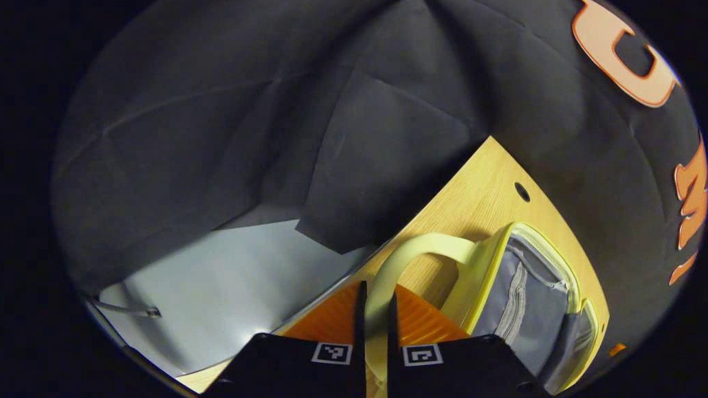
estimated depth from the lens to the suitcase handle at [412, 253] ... 6.6 inches
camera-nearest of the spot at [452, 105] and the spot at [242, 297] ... the spot at [452, 105]
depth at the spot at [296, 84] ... 16.8 inches
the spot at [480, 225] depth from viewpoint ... 11.1 inches
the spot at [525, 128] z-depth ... 15.5 inches
